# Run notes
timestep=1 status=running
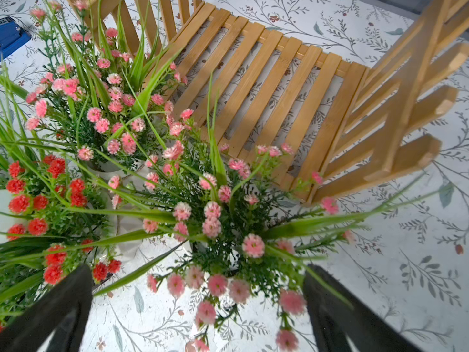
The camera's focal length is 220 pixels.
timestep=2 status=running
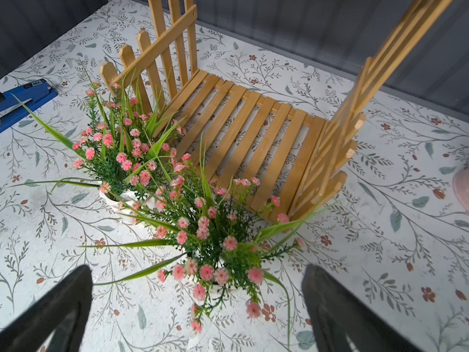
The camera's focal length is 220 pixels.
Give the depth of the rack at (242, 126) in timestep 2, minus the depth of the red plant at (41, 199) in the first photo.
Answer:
25.9 cm.
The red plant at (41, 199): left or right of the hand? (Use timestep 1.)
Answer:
Left.
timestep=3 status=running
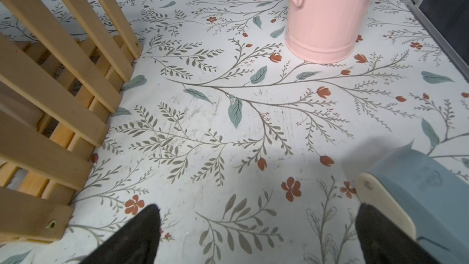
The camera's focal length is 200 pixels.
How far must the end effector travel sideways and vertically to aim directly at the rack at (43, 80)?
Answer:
Left 15.7 cm, up 3.6 cm.
